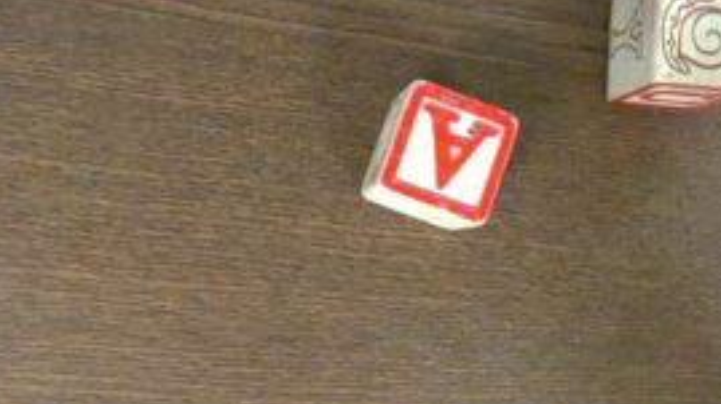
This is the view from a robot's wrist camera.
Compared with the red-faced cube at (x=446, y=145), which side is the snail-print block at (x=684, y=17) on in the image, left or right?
Right.
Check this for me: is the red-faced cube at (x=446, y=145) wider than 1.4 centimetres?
Yes.
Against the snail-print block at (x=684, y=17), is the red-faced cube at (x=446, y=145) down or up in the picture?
Down.
